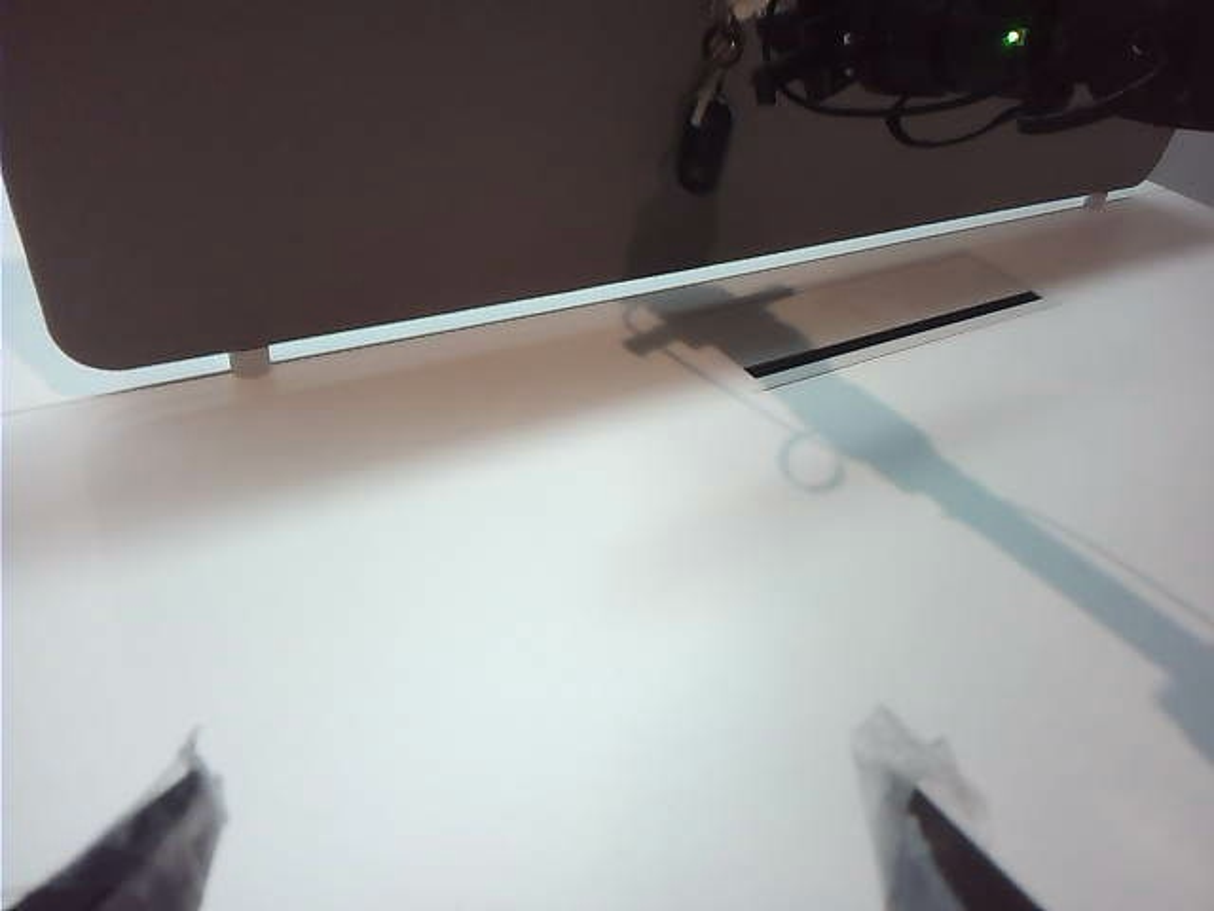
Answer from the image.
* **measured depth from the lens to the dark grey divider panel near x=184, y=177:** 451 millimetres
